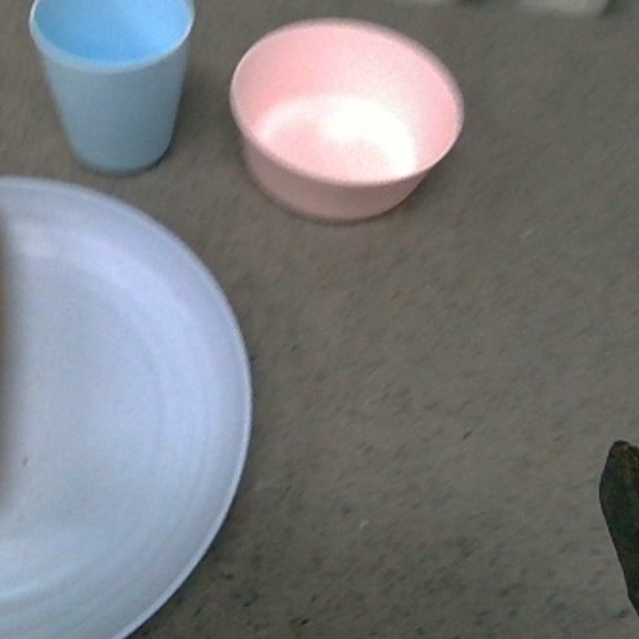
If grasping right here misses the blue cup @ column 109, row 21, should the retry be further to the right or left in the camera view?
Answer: Left
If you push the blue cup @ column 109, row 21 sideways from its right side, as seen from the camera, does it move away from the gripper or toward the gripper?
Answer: Away from the gripper
